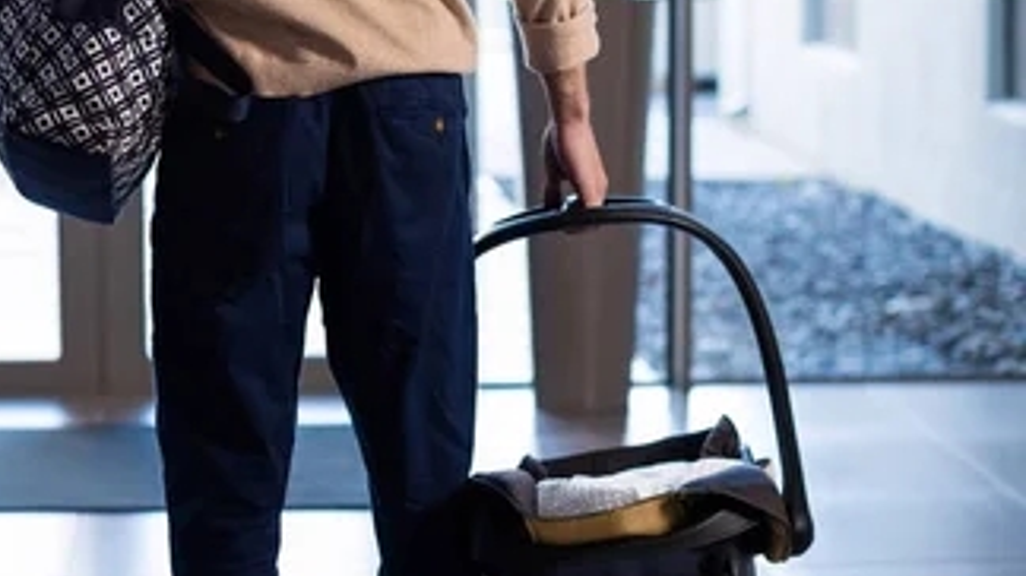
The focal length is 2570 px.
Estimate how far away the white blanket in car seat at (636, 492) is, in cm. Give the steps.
Endpoints: (536, 490), (739, 462)
Real span ~ 20.0 cm
Span in pixels = sqrt((739 - 536)**2 + (490 - 462)**2) = 205 px
Depth = focal length * real span / span in pixels = 2570 * 20.0 / 205 = 250.7 cm
